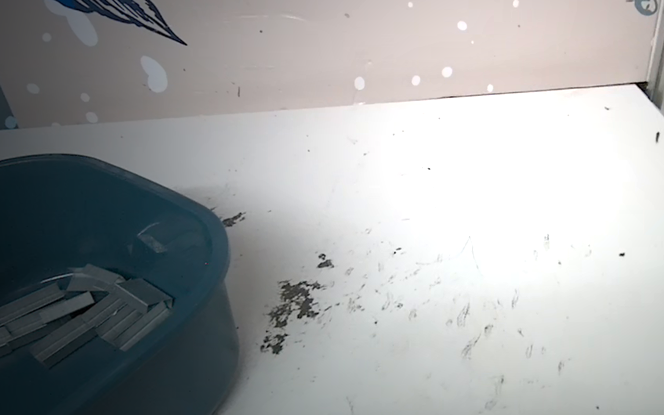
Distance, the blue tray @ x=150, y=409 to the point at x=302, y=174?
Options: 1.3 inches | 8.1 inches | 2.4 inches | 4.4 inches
8.1 inches

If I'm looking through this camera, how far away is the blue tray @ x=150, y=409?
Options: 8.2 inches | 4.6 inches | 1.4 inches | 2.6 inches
8.2 inches

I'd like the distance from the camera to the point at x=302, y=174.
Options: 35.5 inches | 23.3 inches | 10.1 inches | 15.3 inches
15.3 inches

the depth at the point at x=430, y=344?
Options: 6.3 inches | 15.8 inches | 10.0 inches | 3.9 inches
10.0 inches

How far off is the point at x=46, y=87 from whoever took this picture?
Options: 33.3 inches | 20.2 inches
20.2 inches

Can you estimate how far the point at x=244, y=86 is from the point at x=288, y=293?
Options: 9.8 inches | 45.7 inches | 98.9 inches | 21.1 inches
9.8 inches

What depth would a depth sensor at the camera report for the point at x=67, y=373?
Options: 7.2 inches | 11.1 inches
11.1 inches

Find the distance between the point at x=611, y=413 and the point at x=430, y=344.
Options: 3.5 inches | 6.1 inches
3.5 inches

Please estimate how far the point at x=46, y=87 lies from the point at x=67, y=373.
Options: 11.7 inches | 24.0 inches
11.7 inches

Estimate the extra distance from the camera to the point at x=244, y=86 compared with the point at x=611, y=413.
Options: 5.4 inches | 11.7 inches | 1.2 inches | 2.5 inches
11.7 inches

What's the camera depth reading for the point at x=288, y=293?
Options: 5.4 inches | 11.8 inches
11.8 inches

